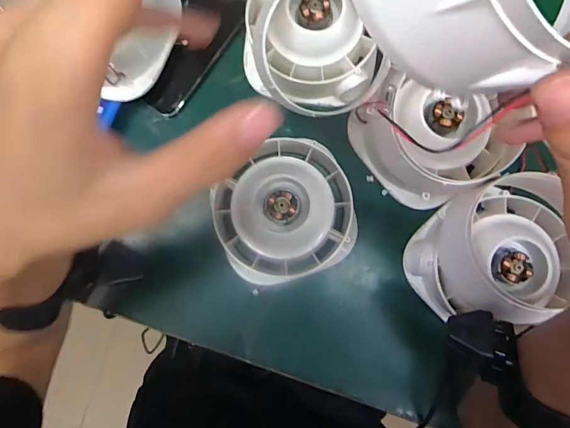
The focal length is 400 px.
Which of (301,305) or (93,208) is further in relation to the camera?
(301,305)

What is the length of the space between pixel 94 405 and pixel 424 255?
3.703 ft

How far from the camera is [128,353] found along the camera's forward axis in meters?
1.194

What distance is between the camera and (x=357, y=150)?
1.365 ft

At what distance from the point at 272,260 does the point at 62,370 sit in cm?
97.3

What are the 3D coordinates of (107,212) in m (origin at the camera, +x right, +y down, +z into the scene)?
(-0.062, -0.001, 0.140)

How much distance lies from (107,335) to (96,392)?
15.9 cm

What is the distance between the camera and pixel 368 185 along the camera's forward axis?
415mm

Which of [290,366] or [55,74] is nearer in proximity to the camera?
[55,74]

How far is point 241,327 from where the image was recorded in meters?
0.406

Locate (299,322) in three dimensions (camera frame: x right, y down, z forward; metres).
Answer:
(0.015, 0.111, 0.410)

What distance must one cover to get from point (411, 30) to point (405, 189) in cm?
29.2

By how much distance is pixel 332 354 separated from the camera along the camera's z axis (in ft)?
1.342

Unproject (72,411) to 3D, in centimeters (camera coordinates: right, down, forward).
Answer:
(-58.0, 53.9, 109.2)

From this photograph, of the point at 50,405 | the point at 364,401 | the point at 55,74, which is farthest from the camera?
the point at 50,405

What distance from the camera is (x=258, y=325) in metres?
0.406

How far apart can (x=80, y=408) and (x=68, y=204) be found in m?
1.215

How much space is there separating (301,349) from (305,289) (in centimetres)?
6.1

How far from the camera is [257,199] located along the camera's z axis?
0.354 meters

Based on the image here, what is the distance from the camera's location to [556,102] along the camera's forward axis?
118mm

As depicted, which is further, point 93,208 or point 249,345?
point 249,345

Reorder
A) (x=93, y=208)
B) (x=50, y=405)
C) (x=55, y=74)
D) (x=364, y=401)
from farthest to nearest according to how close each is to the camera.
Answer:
(x=50, y=405) → (x=364, y=401) → (x=93, y=208) → (x=55, y=74)

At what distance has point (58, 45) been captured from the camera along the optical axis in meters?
0.107
